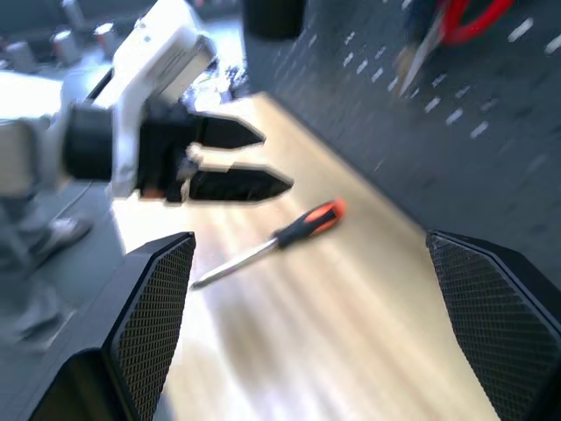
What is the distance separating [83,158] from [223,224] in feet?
0.672

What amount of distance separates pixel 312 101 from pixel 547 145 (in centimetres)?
28.4

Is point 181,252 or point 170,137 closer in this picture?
point 181,252

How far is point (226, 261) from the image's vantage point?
1.151ft

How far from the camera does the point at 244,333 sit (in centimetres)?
29.8

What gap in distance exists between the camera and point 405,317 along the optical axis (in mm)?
297

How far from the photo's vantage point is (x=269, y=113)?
0.542 meters

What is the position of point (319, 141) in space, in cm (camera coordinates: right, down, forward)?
(5.9, -9.3, 47.0)

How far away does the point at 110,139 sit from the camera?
19.2cm

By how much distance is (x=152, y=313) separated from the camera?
72 millimetres

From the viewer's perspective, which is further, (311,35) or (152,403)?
(311,35)

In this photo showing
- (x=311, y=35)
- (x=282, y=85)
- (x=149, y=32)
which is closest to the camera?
(x=149, y=32)

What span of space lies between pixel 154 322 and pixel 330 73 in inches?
14.73

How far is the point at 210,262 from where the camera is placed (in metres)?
0.352

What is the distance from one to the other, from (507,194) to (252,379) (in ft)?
0.785

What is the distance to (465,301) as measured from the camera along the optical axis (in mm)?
85

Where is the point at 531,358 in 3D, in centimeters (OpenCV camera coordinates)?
(4.7, 2.7, 6.3)

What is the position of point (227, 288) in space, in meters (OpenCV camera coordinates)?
(-0.046, 0.075, 0.329)

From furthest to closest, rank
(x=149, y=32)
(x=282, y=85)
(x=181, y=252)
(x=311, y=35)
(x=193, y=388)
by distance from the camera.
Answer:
(x=282, y=85)
(x=311, y=35)
(x=193, y=388)
(x=149, y=32)
(x=181, y=252)

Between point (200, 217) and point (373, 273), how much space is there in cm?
19.9

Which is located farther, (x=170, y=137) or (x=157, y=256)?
(x=170, y=137)

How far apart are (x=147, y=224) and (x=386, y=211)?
27.0cm

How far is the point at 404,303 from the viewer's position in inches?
12.06
